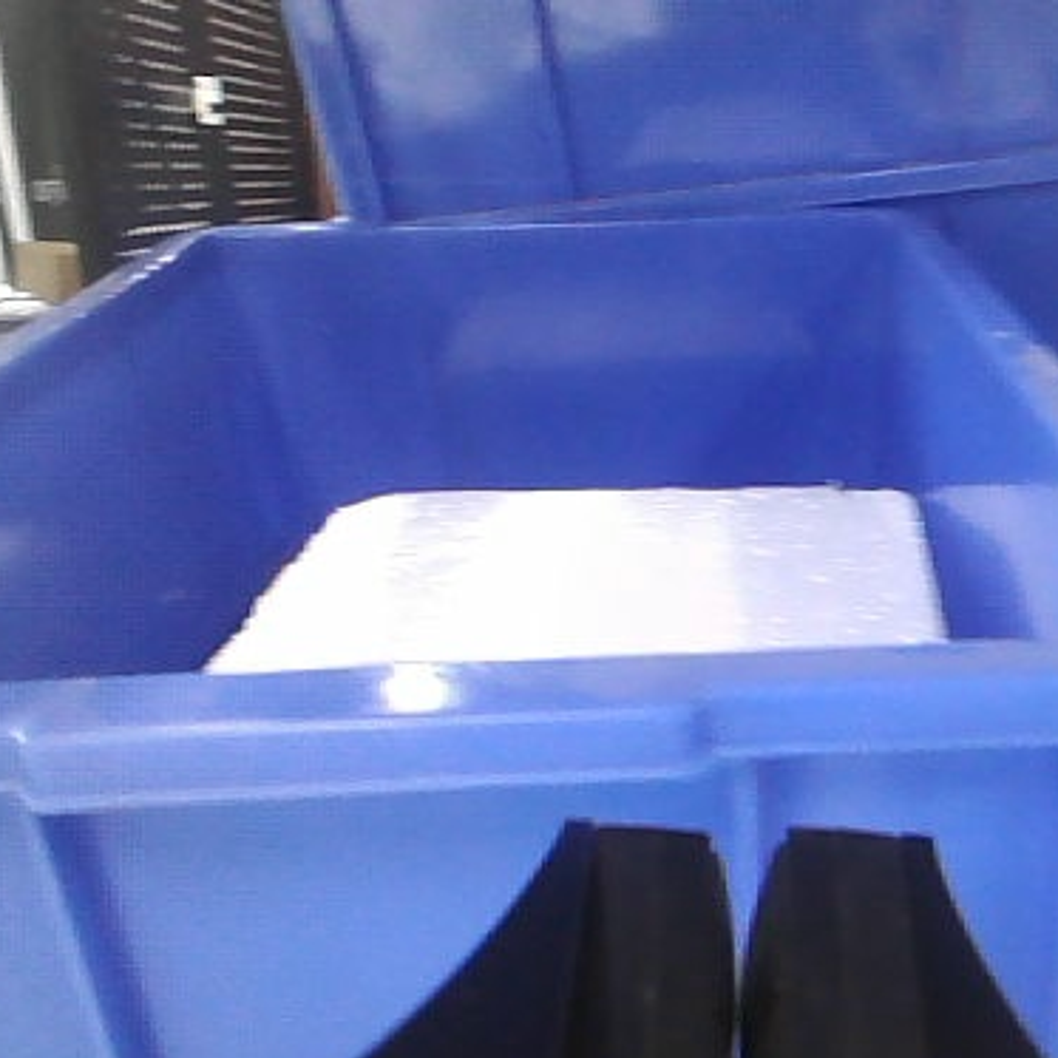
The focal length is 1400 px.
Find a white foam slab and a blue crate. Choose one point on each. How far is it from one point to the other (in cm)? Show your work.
White foam slab: pixel (597, 568), depth: about 52.8 cm
Blue crate: pixel (540, 770), depth: about 24.8 cm
Offset in the image plane: about 4.7 cm
Depth offset = 52.8 - 24.8 = 28.0 cm
Straight-line distance = sqrt(offset in the image plane^2 + depth offset^2) = sqrt(4.7^2 + 28.0^2) = 28.4 cm
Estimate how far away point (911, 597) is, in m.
0.49
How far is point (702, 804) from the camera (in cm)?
26.5
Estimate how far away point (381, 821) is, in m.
0.27
